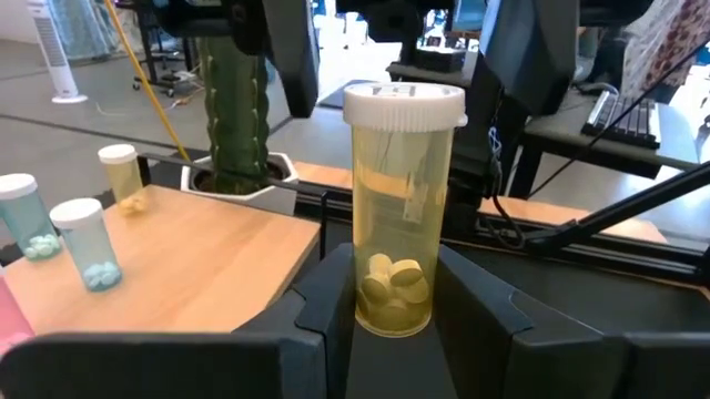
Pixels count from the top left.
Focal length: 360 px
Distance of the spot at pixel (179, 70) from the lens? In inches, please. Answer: About 164.2 in from the camera.
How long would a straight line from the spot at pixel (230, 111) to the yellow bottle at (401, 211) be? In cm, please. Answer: It's about 34.0 cm.
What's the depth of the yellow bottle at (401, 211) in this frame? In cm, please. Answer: That's 8.5 cm.
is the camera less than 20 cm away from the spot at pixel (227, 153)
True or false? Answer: False
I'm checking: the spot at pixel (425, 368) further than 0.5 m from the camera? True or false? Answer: False
